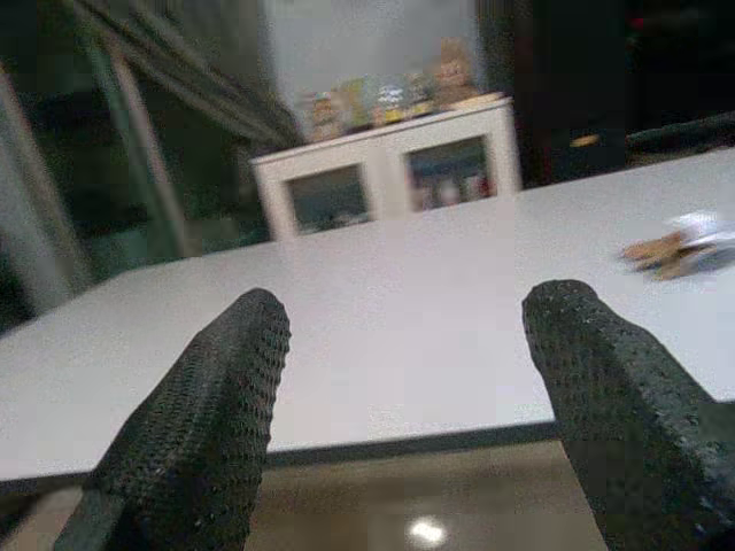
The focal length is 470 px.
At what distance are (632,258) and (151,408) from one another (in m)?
0.540

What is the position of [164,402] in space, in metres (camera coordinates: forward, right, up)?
(0.064, -0.029, -0.018)

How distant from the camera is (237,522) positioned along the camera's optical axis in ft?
0.231

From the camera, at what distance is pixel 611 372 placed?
7.1 centimetres

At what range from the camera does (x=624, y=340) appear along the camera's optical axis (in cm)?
7.2

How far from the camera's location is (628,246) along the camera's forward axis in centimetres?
54.2

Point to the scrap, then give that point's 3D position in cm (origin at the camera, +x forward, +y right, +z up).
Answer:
[678,241], at (45.8, 30.1, 3.4)

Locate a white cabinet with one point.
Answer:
(391, 185)

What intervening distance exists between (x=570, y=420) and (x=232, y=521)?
0.200 ft

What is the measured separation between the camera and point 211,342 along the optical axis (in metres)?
0.077

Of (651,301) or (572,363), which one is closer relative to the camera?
(572,363)

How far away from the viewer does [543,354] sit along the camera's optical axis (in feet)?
0.316

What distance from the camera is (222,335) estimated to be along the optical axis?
7.9cm

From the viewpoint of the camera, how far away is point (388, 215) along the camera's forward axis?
1.358 m

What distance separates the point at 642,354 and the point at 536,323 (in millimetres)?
29

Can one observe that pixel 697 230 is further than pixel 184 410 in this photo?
Yes

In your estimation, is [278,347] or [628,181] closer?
[278,347]

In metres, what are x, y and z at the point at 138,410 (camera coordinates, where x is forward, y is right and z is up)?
(0.065, -0.033, -0.019)
